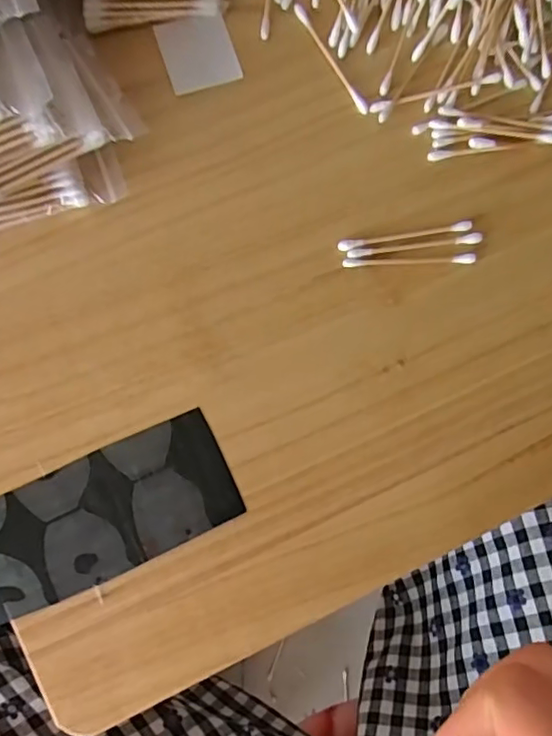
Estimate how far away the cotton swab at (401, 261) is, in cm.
30.8
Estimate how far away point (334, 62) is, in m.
0.312
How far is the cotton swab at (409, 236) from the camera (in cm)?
30.9
